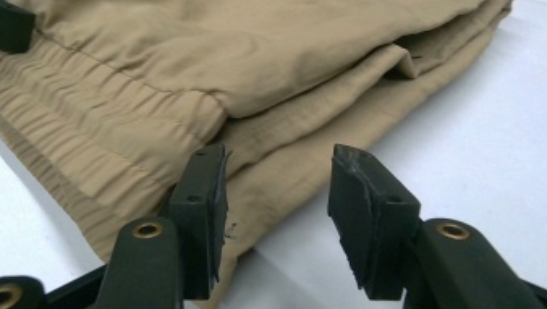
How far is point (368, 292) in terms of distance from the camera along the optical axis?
8.0 cm

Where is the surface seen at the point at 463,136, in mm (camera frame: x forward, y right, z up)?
(176, 92, 9)

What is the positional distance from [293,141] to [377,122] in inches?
1.76

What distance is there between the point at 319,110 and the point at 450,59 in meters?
0.091

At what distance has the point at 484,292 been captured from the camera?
56 millimetres

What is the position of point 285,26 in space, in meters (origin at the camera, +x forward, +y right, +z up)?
(0.181, 0.006, 0.065)

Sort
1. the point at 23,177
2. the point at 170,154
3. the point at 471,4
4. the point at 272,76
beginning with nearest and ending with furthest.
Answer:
the point at 170,154, the point at 272,76, the point at 23,177, the point at 471,4

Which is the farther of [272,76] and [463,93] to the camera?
[463,93]

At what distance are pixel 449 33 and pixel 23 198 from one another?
231mm

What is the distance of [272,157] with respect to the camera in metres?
0.144

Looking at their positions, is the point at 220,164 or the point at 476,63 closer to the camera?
the point at 220,164

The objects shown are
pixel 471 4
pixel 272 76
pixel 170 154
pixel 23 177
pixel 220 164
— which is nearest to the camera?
pixel 220 164

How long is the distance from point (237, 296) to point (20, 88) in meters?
0.151

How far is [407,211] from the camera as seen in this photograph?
0.239 ft

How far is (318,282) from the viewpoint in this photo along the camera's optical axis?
0.430ft

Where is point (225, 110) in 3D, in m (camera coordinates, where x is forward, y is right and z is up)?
(0.131, -0.018, 0.016)

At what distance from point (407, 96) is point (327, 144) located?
5.4 centimetres

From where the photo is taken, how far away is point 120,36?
6.87 inches

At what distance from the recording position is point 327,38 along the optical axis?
0.164 m

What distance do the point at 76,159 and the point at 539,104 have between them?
0.222 metres

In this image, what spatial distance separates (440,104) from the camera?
0.191 m

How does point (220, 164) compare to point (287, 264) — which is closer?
point (220, 164)

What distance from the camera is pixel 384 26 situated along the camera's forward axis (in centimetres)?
17.1
